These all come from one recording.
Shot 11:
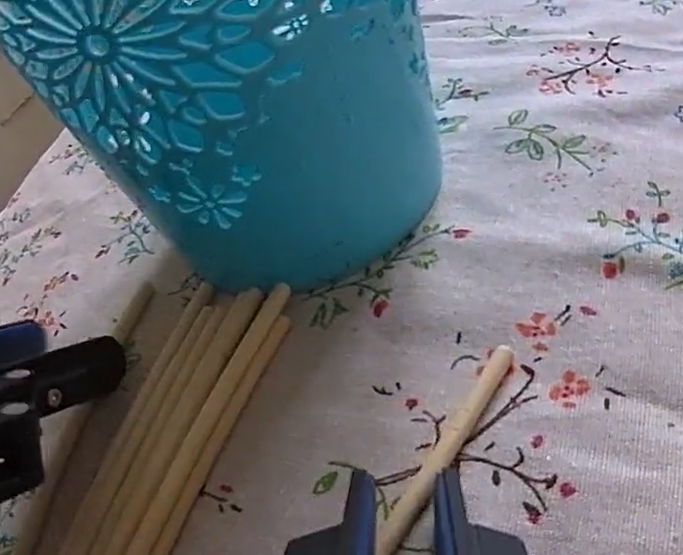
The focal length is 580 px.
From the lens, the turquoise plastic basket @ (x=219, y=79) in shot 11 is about 0.121 m away.
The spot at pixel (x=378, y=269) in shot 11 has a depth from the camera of 0.177 m.
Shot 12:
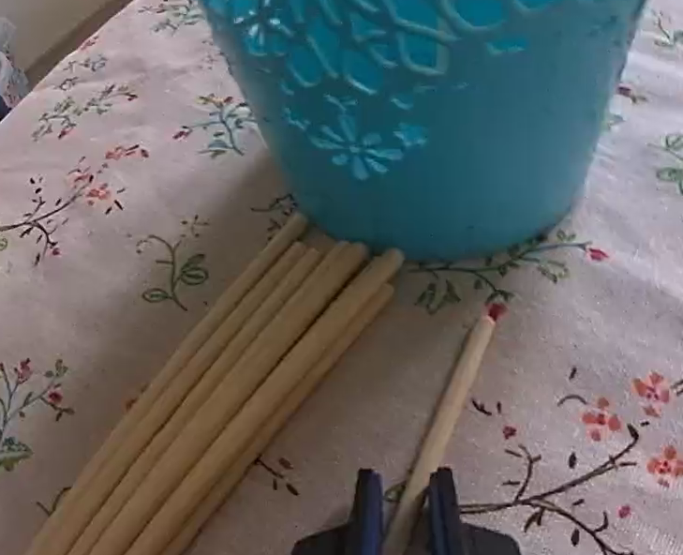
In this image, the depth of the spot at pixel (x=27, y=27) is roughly 1.006 m.
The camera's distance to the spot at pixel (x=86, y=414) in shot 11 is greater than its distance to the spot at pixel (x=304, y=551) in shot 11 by 0.085 m.
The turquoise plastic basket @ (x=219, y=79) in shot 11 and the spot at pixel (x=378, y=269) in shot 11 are 0.080 m apart.
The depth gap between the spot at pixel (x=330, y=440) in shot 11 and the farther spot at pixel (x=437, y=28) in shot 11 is 0.125 m.
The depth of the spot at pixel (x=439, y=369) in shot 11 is 0.146 m.
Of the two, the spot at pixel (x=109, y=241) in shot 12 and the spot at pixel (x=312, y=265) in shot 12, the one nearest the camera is the spot at pixel (x=312, y=265) in shot 12.
